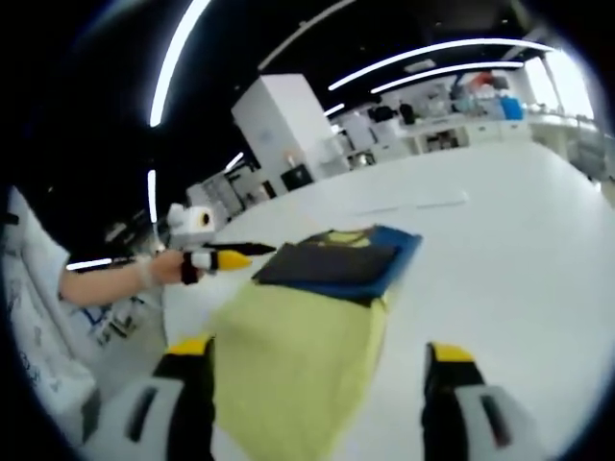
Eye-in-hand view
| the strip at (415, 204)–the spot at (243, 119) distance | 3478 millimetres |
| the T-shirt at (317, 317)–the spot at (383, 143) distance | 2346 millimetres |
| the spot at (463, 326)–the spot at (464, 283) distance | 63 millimetres |
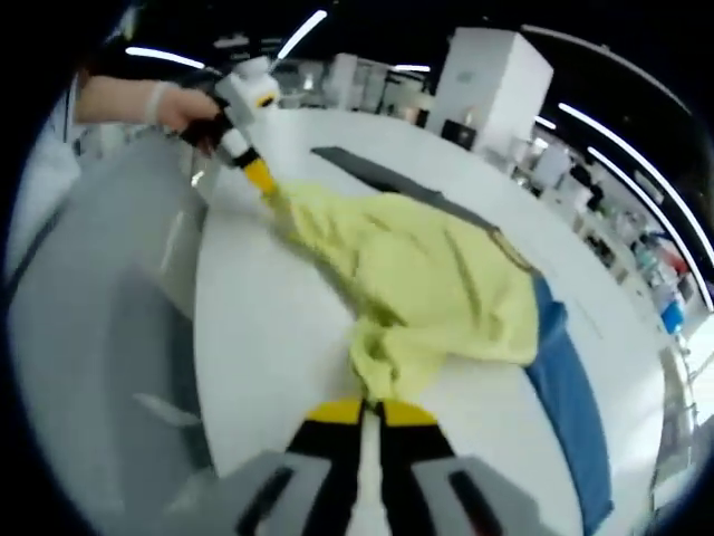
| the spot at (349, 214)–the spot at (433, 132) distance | 3185 millimetres |
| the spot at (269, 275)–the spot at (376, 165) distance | 407 millimetres |
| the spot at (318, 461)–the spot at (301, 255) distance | 218 millimetres |
